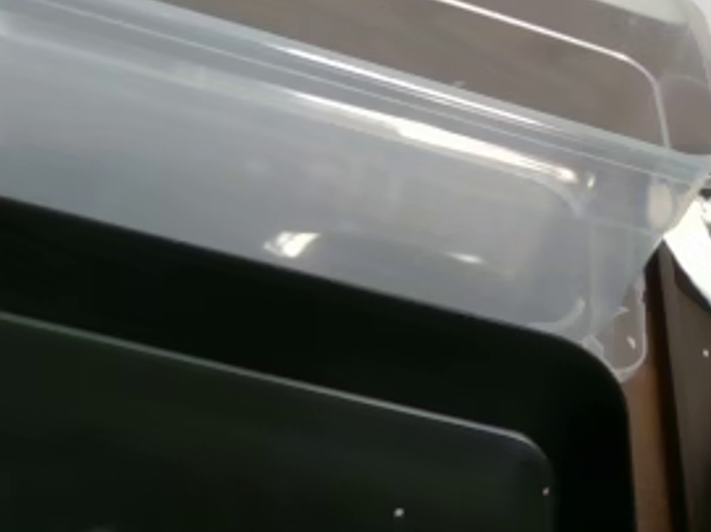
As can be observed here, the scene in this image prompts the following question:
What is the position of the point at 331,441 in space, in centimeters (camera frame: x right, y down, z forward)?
(-0.6, 5.5, 27.1)

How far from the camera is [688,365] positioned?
1.059 ft

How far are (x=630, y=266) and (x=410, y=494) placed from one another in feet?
0.352

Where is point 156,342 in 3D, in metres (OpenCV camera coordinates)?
(-0.062, 0.024, 0.287)

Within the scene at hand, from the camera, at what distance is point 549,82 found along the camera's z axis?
0.369m

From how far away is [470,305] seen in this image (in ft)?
1.020

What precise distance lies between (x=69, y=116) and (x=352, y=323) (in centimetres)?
10.9

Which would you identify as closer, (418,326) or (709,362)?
(418,326)

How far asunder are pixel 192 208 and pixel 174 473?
92 mm

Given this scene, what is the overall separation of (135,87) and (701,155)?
17.2 centimetres

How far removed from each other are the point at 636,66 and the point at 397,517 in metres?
0.208

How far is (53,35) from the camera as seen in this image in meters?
0.263

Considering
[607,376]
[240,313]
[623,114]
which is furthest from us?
[623,114]

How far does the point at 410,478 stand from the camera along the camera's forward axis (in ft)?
0.868

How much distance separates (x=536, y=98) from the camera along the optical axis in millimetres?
376

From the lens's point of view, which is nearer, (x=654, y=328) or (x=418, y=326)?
(x=418, y=326)

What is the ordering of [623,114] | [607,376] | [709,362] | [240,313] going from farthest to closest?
[623,114]
[709,362]
[240,313]
[607,376]

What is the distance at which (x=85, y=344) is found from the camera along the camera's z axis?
11.22 inches

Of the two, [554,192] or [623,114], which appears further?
[623,114]

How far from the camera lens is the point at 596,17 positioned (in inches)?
13.52

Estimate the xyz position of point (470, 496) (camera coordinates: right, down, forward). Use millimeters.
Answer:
(36, 72, 263)

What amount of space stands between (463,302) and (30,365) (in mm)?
141

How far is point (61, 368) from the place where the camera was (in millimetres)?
277
